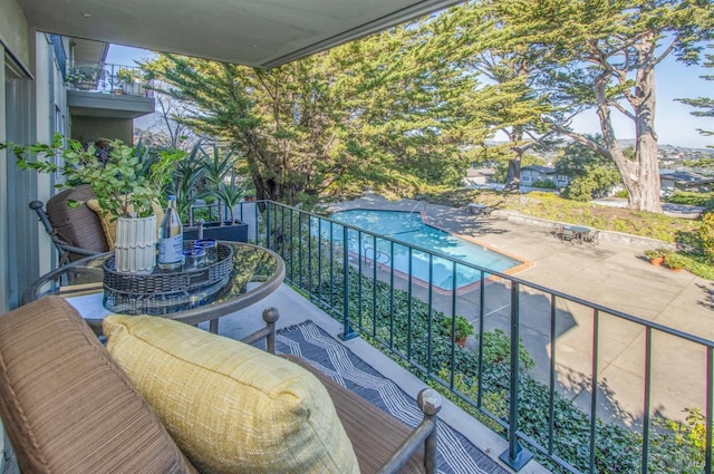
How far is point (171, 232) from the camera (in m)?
1.714
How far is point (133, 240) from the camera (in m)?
1.556
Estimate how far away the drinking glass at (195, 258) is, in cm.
187.1
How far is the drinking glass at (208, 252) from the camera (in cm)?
202.1
